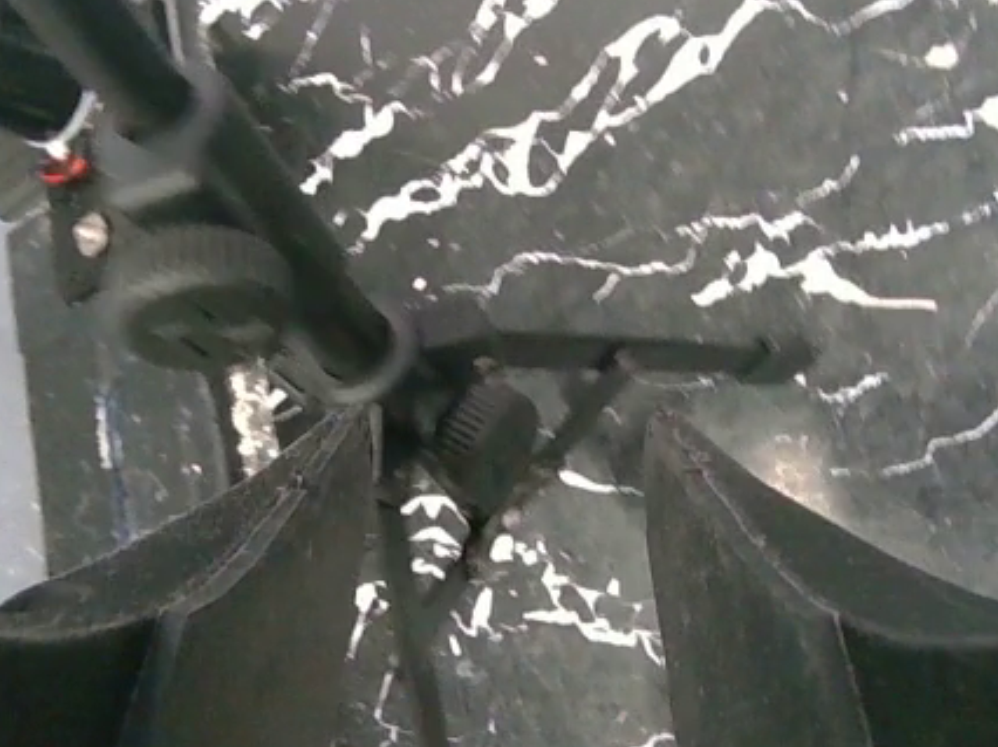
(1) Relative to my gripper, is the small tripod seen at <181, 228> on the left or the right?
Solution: left
